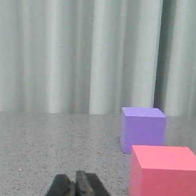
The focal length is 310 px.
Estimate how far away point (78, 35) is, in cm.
70.8
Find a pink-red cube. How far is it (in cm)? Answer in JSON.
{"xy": [168, 185], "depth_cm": 28.4}
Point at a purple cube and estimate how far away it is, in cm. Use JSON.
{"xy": [143, 129], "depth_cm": 47.1}
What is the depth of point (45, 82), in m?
0.72
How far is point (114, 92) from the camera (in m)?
0.73
